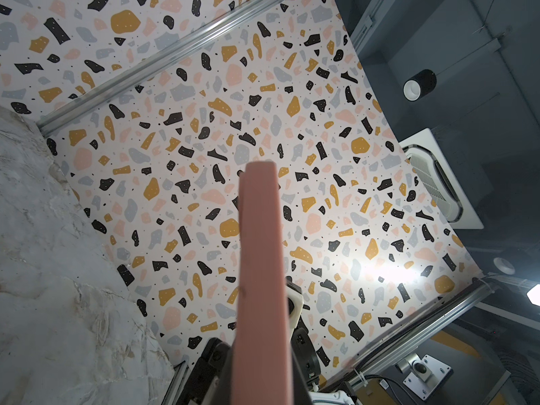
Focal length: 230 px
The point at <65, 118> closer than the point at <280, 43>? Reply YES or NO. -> YES
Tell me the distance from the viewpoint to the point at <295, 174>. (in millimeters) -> about 737 millimetres
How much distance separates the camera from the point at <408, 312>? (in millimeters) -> about 736 millimetres
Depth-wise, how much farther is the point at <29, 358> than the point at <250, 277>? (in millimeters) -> about 220 millimetres
